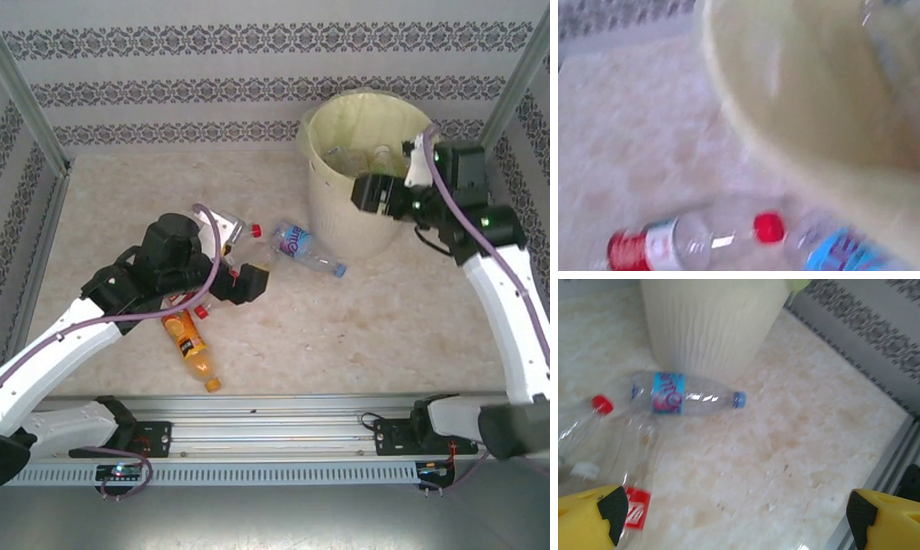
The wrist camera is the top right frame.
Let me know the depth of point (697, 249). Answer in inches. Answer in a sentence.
It's 19.6in away.
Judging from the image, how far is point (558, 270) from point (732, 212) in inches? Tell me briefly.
10.6in or so.
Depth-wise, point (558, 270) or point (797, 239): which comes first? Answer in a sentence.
Point (797, 239) is the nearer one.
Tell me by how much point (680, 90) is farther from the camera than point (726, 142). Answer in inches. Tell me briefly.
3.9in more distance.
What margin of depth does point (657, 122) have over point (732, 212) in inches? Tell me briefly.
Around 5.9in deeper.
